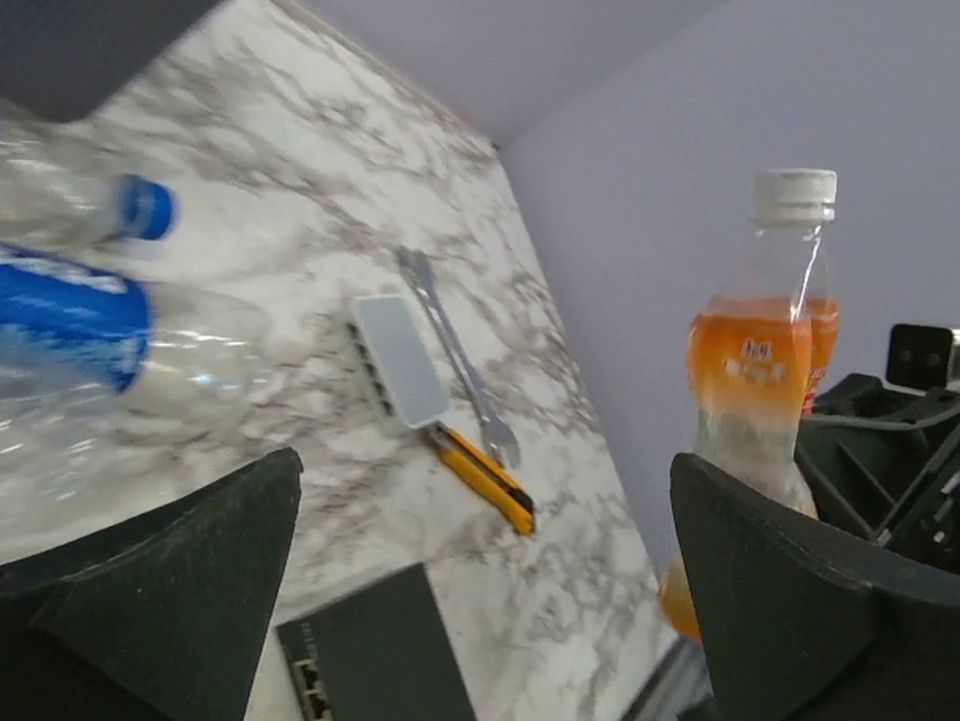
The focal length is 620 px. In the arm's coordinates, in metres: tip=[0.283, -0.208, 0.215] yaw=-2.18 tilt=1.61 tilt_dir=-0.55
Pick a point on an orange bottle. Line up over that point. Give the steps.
Orange bottle: at (765, 333)
Where the gripper would land: (62, 653)
Offset right in the picture ≈ 0.076 m
Offset up in the picture ≈ 0.075 m
Picture right, in the arm's axes = (cos(yaw), sin(yaw)) = (cos(-2.18), sin(-2.18)) = (-0.572, -0.820)
Picture up, in the arm's axes = (-sin(yaw), cos(yaw)) = (0.820, -0.572)
Move = offset right * picture right + offset up * picture up = 0.076 * (-0.572, -0.820) + 0.075 * (0.820, -0.572) = (0.018, -0.105) m
Goal = tip + move = (0.283, -0.208) + (0.018, -0.105) = (0.301, -0.313) m
Distance to move = sqrt(0.018^2 + (-0.105)^2) = 0.107 m
Lined up to begin with (within 0.02 m)? 0.107 >= 0.02, so no
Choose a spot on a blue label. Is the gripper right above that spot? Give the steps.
Blue label: at (75, 312)
Where the gripper would land: (62, 653)
Offset right in the picture ≈ -0.071 m (measured in the arm's xy plane; from this camera angle, the point appears right of the landing spot)
Offset up in the picture ≈ 0.089 m
Picture right, in the arm's axes = (cos(yaw), sin(yaw)) = (cos(-2.18), sin(-2.18)) = (-0.572, -0.820)
Picture up, in the arm's axes = (-sin(yaw), cos(yaw)) = (0.820, -0.572)
Move = offset right * picture right + offset up * picture up = -0.071 * (-0.572, -0.820) + 0.089 * (0.820, -0.572) = (0.114, 0.007) m
Goal = tip + move = (0.283, -0.208) + (0.114, 0.007) = (0.397, -0.201) m
Distance to move = sqrt(0.114^2 + 0.007^2) = 0.114 m
Lined up (within 0.02 m)? 0.114 >= 0.02, so no
